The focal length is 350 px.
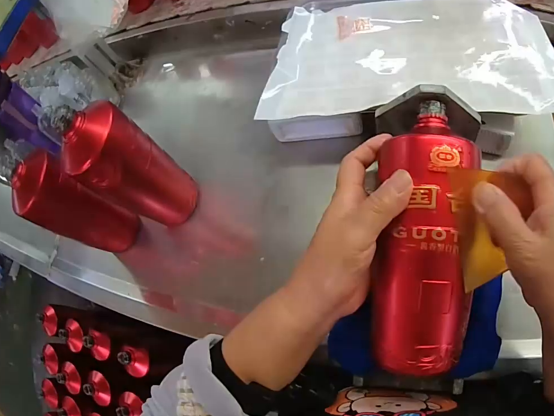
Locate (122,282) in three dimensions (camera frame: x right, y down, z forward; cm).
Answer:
(-23.6, 10.9, 47.4)

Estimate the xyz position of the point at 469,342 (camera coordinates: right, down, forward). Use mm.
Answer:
(162, 121, 252)

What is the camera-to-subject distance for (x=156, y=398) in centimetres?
27.3

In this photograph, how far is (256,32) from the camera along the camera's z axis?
0.534 metres

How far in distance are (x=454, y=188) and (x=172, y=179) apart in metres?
0.302

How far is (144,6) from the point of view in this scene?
630 mm

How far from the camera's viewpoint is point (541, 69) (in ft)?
0.903

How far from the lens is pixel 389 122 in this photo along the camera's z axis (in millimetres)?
303

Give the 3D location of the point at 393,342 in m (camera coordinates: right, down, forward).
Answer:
(0.083, 0.102, 0.235)

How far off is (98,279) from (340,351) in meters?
0.382

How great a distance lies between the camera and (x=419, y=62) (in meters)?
0.341

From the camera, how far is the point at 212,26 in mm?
521

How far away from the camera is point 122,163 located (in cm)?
31.2

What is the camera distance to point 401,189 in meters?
0.220

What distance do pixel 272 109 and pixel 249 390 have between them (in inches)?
10.85
